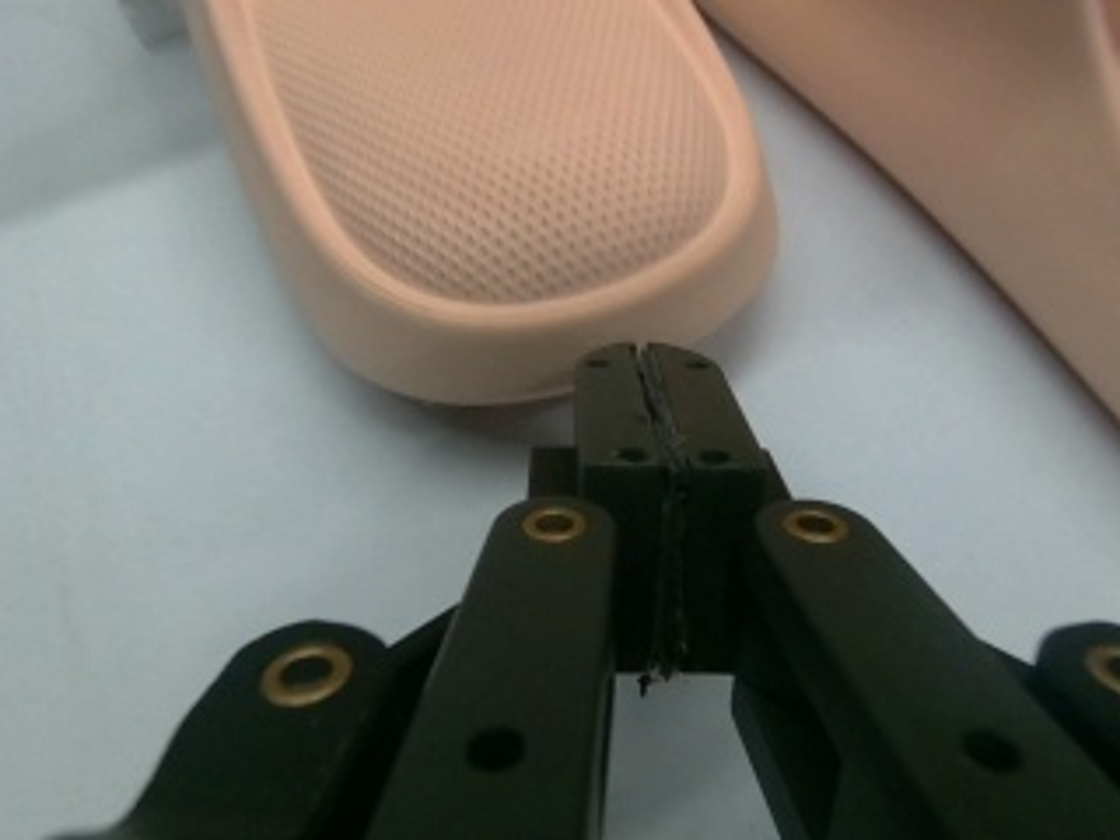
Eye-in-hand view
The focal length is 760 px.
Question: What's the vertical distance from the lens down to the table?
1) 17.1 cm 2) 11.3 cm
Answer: 2

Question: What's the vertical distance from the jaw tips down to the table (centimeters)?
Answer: 1.5 cm

